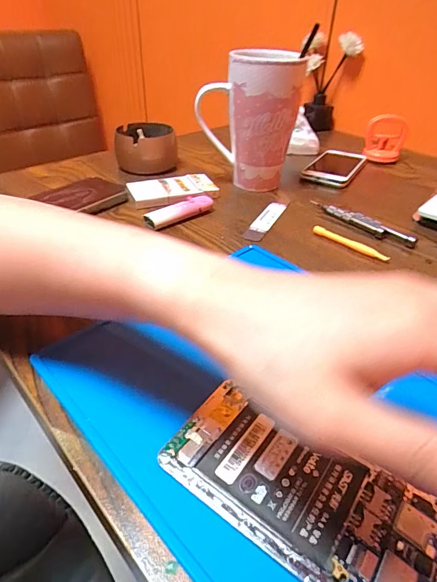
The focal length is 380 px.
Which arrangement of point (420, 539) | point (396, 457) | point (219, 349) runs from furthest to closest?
1. point (420, 539)
2. point (219, 349)
3. point (396, 457)

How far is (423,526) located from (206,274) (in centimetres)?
15.3

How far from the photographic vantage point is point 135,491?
0.196m

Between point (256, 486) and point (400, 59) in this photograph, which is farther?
point (400, 59)

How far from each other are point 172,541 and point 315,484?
0.075m

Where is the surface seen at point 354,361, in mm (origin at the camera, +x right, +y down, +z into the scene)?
(44, 23, 124)

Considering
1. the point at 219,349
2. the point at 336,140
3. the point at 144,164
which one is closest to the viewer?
the point at 219,349

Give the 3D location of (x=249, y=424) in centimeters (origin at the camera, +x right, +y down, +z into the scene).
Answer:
(1.8, 7.7, 22.1)

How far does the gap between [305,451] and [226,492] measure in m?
0.049

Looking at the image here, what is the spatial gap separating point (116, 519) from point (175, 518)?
0.029 m

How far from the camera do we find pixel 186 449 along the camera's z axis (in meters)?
0.208

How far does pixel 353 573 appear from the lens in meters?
0.159

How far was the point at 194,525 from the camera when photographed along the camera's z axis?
18.1 cm

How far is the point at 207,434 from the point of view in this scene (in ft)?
0.703

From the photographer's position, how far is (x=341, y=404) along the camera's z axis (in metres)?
0.122

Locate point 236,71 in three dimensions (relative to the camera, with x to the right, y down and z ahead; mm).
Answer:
(20, -240, 419)

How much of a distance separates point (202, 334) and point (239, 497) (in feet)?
0.309

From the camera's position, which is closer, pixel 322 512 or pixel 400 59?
pixel 322 512

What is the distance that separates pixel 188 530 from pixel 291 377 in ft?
0.349

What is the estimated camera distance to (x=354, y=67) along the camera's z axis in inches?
26.83

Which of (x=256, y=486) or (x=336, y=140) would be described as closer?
(x=256, y=486)

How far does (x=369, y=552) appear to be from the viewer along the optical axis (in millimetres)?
165

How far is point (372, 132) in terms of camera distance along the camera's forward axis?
599 mm
